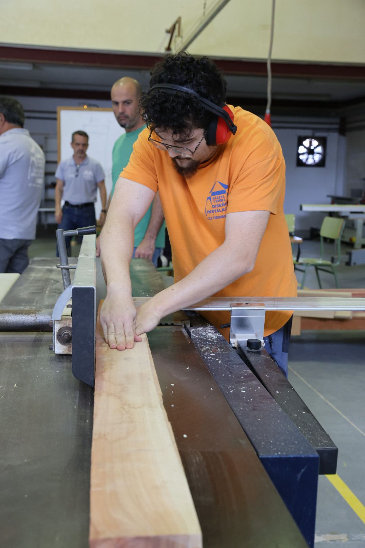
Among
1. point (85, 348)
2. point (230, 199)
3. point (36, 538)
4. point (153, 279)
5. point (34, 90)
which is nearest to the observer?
point (36, 538)

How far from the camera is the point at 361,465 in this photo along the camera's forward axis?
239cm

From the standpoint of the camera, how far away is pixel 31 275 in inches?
94.0

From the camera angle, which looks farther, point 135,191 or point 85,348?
point 135,191

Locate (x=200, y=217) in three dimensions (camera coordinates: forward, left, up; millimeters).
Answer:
(1538, -57, 182)

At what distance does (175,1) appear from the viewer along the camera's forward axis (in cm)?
608

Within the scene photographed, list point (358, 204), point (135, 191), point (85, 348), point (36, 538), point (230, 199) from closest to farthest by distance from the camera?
point (36, 538) < point (85, 348) < point (230, 199) < point (135, 191) < point (358, 204)

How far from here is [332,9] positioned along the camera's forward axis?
6.34 metres

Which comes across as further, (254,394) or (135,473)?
(254,394)

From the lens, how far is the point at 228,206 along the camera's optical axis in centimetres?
135

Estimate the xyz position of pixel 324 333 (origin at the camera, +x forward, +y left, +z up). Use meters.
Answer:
(4.61, -1.38, -0.57)

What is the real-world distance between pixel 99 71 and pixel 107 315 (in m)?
8.77

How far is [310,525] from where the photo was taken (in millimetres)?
856

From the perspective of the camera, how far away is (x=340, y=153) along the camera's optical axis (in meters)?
13.2

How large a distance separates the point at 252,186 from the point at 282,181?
15cm

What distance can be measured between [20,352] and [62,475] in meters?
0.60

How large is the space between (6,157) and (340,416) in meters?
2.92

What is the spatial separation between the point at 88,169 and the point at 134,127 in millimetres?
2473

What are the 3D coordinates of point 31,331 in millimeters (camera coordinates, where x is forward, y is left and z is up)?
(1469, 466, -177)

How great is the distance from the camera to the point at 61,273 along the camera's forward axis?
2.44m

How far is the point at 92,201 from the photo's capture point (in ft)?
18.9

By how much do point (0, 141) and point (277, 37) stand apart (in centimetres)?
443

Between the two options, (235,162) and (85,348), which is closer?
(85,348)
